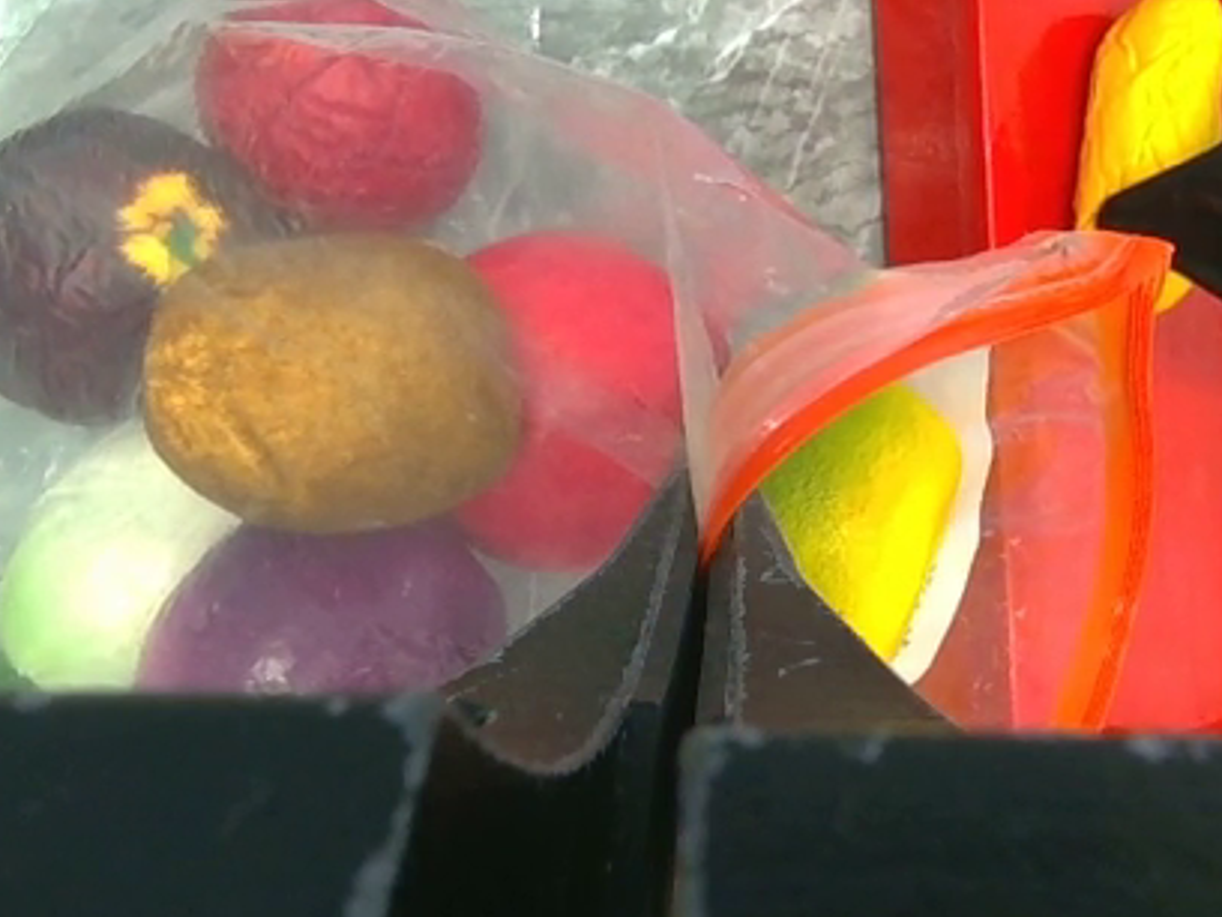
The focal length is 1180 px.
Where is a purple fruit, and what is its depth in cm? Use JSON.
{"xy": [393, 609], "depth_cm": 23.6}
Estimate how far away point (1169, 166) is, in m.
0.41
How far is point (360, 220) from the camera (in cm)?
27.7
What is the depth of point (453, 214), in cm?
29.4
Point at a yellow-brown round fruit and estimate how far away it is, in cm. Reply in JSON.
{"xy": [327, 373], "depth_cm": 24.2}
